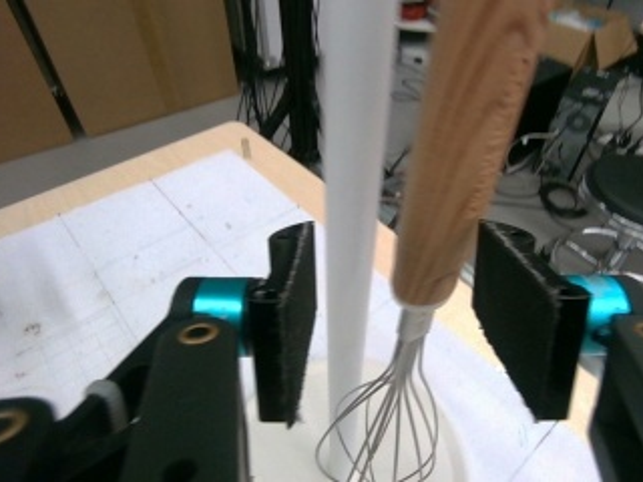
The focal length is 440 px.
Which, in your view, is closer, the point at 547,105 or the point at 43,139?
the point at 547,105

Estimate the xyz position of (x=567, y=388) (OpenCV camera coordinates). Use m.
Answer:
(0.042, 0.025, 0.072)

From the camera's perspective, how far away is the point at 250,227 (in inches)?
23.14

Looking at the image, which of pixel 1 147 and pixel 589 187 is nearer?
pixel 589 187

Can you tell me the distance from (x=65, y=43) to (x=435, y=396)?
188.6 centimetres

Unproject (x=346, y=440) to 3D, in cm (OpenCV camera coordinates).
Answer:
(1.7, 13.6, 29.5)

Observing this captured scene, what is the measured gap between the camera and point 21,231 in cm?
59.8

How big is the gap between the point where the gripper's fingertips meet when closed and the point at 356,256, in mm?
50

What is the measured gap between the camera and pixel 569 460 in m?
0.351

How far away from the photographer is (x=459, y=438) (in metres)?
0.369

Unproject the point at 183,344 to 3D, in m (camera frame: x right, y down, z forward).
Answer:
(-0.020, 0.015, 0.066)

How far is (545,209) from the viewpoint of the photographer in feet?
5.133

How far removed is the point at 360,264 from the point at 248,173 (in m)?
0.537

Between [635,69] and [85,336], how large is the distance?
3.067 metres

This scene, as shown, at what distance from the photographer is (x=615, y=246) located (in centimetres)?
116.6

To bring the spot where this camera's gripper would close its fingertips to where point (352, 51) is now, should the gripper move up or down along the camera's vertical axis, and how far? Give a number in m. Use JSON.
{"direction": "up", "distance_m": 0.054}

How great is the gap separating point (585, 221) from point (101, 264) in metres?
1.550

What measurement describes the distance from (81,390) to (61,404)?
0.062ft

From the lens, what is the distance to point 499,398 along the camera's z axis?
1.294 feet

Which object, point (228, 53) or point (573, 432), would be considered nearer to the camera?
point (573, 432)

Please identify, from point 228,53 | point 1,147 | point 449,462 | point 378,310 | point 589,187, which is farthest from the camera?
point 228,53

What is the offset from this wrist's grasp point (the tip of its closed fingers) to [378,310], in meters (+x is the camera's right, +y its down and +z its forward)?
(0.047, 0.070, 0.365)

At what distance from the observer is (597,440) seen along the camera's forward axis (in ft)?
0.221

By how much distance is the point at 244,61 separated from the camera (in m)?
2.266

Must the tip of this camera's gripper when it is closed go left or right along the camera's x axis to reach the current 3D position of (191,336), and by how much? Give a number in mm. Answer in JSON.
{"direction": "left", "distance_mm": 36}

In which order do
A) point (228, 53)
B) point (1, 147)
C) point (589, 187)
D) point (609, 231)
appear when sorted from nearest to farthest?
point (589, 187)
point (609, 231)
point (1, 147)
point (228, 53)

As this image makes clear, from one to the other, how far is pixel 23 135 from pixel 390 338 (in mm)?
1891
